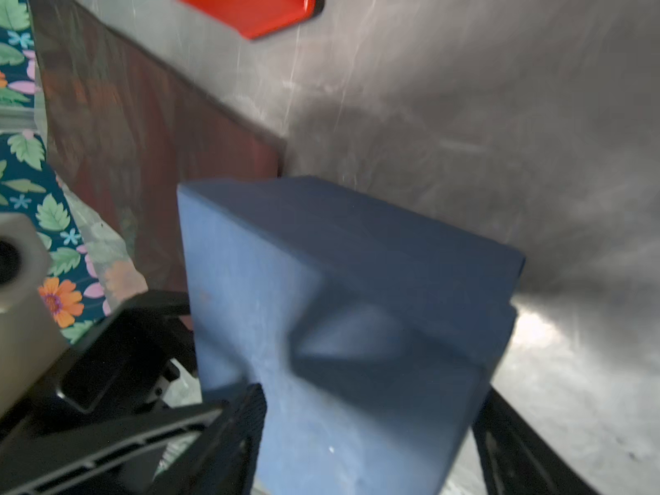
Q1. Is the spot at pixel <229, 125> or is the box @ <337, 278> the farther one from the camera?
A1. spot at pixel <229, 125>

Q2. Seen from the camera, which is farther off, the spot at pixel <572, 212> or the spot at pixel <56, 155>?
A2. spot at pixel <56, 155>

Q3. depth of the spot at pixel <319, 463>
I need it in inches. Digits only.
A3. 4.4

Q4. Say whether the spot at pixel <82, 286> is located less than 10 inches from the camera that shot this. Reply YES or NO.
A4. NO

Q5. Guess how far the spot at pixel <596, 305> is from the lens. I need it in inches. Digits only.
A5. 3.6

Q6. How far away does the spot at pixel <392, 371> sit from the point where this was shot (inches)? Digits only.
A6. 2.9

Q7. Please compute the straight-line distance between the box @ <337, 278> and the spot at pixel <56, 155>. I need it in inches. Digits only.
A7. 31.2

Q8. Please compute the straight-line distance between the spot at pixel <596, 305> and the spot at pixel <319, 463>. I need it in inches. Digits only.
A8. 4.7

